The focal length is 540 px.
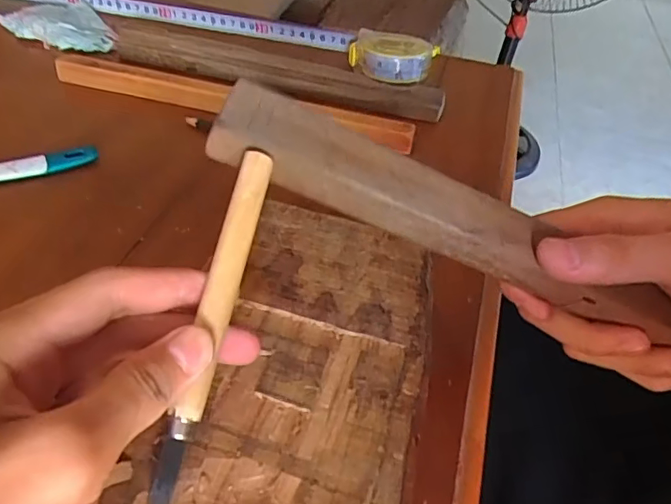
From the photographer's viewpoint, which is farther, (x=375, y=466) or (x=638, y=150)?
(x=638, y=150)

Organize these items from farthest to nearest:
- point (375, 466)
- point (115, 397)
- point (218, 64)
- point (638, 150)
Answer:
1. point (638, 150)
2. point (218, 64)
3. point (375, 466)
4. point (115, 397)

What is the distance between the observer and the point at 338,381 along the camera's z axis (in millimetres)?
215

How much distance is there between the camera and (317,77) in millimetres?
446

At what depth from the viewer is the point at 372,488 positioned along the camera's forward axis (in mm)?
184

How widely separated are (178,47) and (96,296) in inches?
14.02

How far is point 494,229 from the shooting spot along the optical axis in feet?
0.73

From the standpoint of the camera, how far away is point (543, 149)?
1.71 meters

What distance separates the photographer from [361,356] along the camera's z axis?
0.22 m

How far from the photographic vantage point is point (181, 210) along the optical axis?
33.8 centimetres

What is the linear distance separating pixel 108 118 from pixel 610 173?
1.68m

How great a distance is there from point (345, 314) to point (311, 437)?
0.196 ft

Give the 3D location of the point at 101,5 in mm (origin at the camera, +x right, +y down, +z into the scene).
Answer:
(-242, -254, 548)

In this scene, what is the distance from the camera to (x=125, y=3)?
54.1 cm

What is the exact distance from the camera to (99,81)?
1.419 ft

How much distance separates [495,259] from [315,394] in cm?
9.3

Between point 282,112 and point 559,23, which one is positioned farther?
point 559,23

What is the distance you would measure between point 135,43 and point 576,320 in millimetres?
426

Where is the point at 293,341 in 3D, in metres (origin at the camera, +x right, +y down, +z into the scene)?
(-0.018, 0.038, 0.226)

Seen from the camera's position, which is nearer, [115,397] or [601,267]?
[115,397]

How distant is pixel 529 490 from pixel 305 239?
224 mm

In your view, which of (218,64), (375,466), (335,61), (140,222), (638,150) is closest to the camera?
(375,466)

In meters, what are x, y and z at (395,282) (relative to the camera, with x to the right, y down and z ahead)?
(0.028, 0.014, 0.255)
